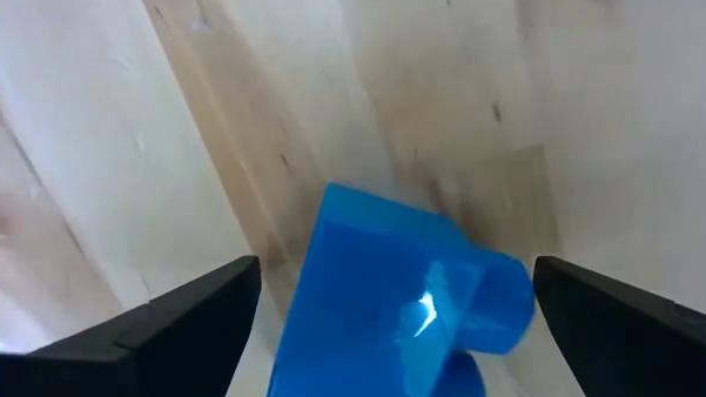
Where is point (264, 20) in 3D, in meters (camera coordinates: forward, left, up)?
(0.095, 0.022, 0.044)

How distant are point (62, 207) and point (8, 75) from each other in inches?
1.36

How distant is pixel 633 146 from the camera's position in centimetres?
10.6

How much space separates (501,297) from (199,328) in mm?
68

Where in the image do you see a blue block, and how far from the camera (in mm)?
[396,307], 87 mm

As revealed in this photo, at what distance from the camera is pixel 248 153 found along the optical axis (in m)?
0.104

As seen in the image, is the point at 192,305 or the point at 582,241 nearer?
the point at 192,305

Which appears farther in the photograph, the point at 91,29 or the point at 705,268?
the point at 705,268

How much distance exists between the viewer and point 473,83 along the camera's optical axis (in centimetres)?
10.0

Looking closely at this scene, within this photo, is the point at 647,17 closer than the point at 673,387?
No

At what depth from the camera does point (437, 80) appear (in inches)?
3.93

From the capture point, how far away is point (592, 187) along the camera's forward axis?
0.357 ft

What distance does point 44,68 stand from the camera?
9.7 centimetres

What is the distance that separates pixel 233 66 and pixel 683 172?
0.131 metres

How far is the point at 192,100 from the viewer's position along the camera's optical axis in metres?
0.100

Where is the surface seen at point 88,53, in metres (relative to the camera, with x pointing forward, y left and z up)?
(0.096, 0.066, 0.036)

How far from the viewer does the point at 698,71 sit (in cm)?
10.1

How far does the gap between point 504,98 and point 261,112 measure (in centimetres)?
6.5
